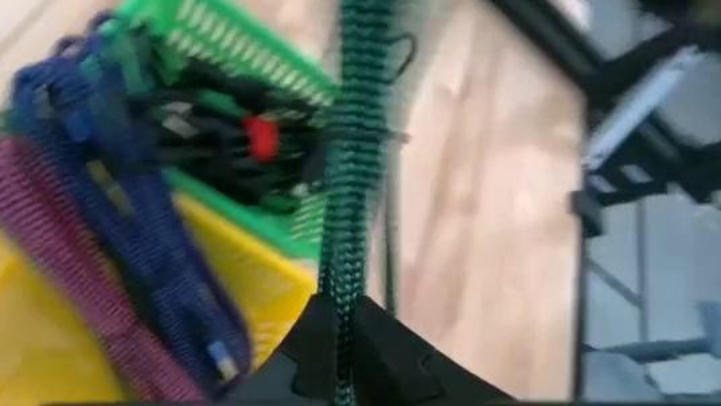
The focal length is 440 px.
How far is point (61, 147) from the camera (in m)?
0.149
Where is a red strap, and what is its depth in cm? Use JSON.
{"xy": [264, 132], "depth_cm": 24.7}
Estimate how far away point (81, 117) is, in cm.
15.1
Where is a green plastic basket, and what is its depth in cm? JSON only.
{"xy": [203, 26], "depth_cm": 25.1}
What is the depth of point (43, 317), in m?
0.206
